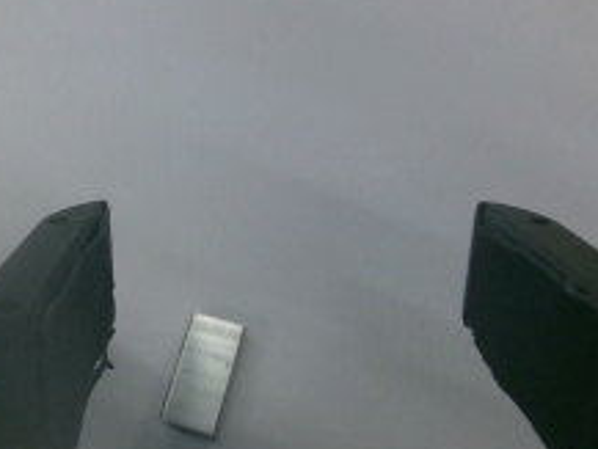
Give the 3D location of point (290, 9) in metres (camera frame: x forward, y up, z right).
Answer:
(0.171, 0.062, -0.003)

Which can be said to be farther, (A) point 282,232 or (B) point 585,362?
(A) point 282,232

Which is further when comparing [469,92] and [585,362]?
[469,92]

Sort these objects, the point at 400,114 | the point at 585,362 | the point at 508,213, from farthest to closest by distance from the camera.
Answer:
the point at 400,114 > the point at 508,213 > the point at 585,362

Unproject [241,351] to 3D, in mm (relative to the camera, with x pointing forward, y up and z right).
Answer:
(139, -29, -14)

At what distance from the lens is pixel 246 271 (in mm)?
145

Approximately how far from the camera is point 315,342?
140 mm

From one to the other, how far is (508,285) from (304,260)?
63 millimetres

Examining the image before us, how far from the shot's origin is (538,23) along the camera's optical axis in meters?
0.170

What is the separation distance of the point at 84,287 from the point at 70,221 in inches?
0.47

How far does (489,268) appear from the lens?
94 millimetres

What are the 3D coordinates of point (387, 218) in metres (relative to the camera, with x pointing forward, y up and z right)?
(0.150, 0.001, 0.021)

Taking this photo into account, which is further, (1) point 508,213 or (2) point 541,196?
(2) point 541,196

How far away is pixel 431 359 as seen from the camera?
139 mm

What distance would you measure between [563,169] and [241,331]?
0.089 meters

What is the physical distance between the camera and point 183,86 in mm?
163

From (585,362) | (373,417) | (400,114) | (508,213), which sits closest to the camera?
(585,362)

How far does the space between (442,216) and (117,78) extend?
9.5 centimetres

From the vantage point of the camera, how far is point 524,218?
95 millimetres

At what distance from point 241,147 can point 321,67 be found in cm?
3.2

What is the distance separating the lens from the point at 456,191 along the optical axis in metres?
0.153

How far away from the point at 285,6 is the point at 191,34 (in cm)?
2.8

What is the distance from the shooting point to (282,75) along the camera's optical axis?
6.45 inches
